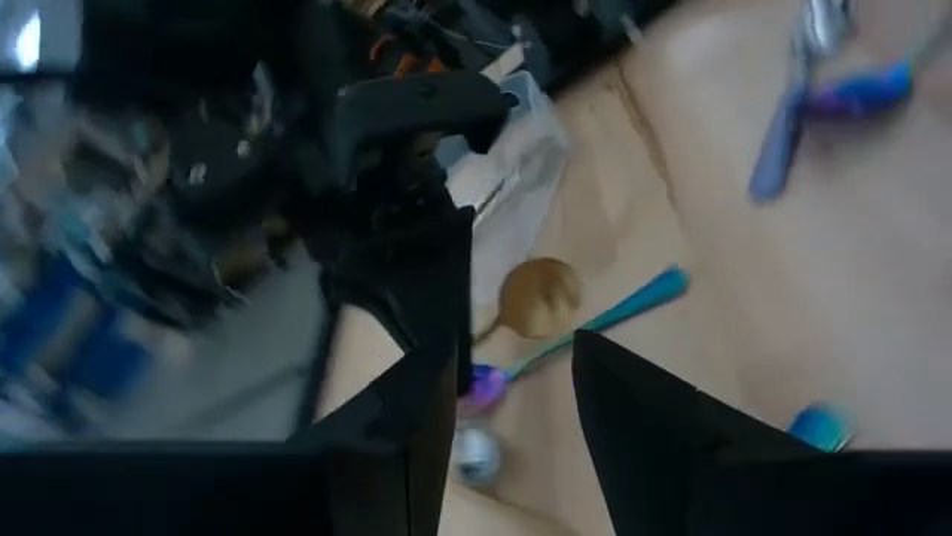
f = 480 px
Along the approach direction, how far must the gripper still advance to reach the teal handle at (665,288)? About 17.7 centimetres.
What side-to-side motion aligns the claw with the teal handle at (665,288)? 10.3 centimetres to the right.
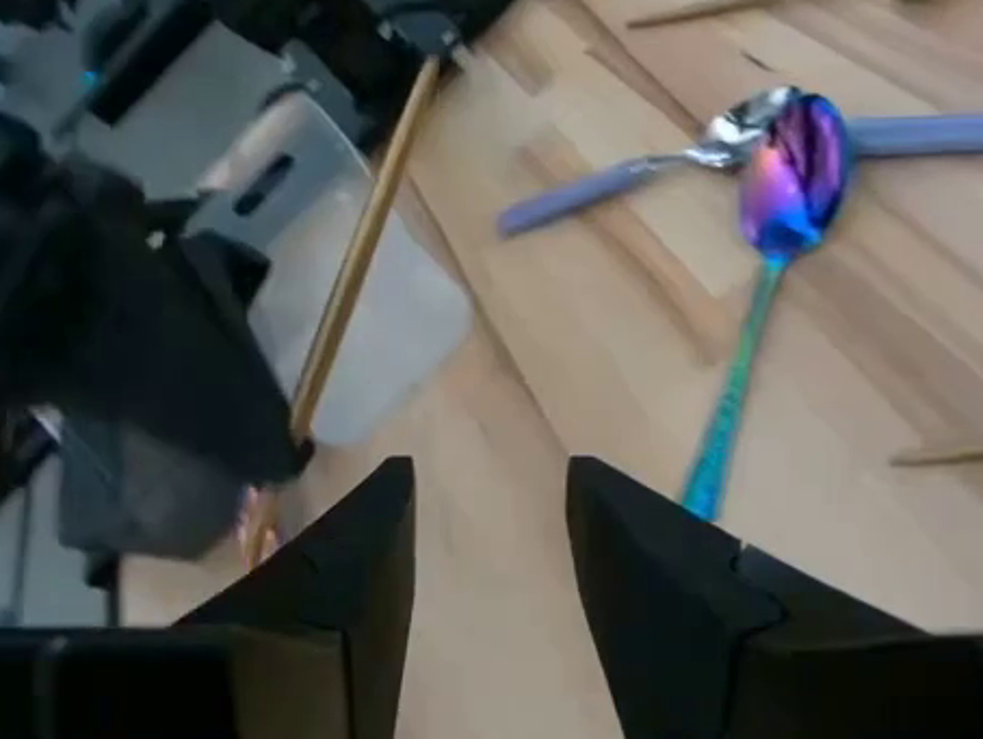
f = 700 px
Along the approach direction, how far must the gripper still advance to reach the iridescent spoon at (797,170)? About 20.2 centimetres.
What side-to-side motion aligns the claw with the iridescent spoon at (797,170)? 13.9 centimetres to the right.
